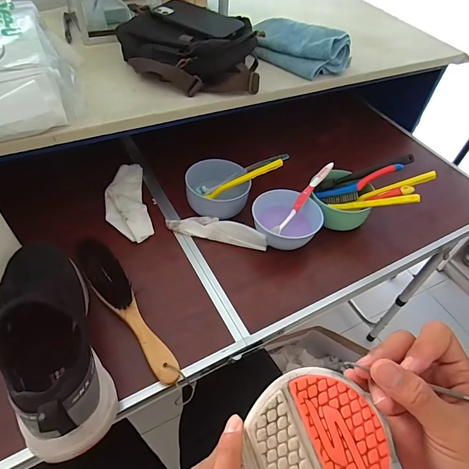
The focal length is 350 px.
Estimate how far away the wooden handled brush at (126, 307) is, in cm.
46.7
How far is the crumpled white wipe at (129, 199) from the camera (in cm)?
60.7
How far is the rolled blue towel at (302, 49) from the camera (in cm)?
65.7
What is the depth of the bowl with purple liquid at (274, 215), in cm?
58.6
